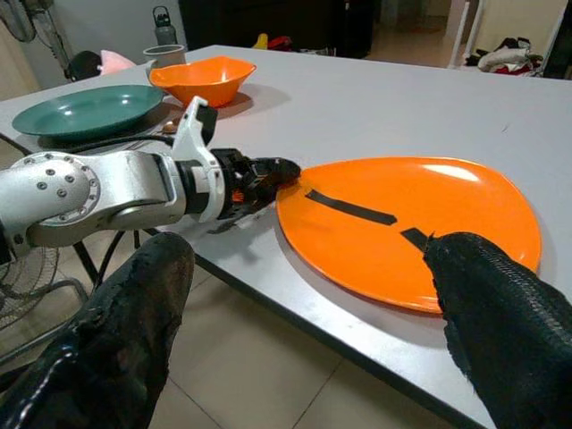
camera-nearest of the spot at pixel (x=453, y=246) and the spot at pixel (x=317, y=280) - the spot at pixel (x=453, y=246)
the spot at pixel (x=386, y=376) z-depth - 22 cm
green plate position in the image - (x=85, y=108)
